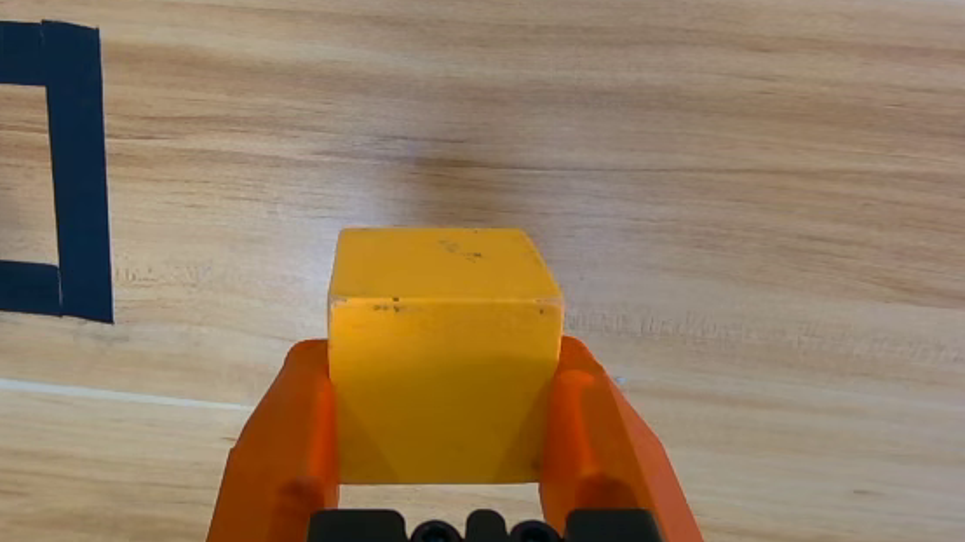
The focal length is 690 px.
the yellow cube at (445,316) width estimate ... 4 centimetres
